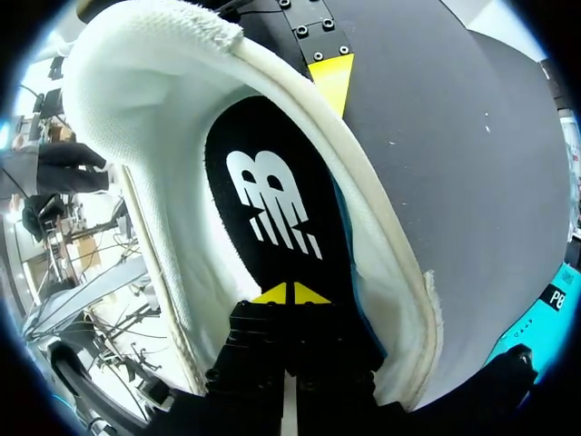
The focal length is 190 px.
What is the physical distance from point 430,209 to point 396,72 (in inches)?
3.92

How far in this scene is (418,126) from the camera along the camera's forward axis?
0.10 metres

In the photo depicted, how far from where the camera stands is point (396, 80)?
0.09m

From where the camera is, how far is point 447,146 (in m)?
0.10

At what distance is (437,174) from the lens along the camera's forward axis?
0.10m

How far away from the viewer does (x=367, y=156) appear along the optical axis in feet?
0.36

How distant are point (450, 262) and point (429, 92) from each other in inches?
5.08

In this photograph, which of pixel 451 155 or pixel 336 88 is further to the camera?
pixel 451 155

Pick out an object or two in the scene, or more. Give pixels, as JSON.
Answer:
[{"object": "insole", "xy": [264, 182]}]

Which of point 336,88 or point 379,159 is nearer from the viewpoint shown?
point 336,88

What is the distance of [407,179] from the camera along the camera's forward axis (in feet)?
0.35

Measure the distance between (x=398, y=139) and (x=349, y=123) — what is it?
3.3 centimetres

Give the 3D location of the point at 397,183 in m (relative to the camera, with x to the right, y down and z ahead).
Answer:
(0.067, -0.019, 0.109)

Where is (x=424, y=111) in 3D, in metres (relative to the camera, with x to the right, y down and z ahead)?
(0.090, -0.070, 0.094)

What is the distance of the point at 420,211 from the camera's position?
108mm

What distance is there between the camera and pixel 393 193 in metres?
0.11

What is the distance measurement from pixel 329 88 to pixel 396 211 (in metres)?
0.09
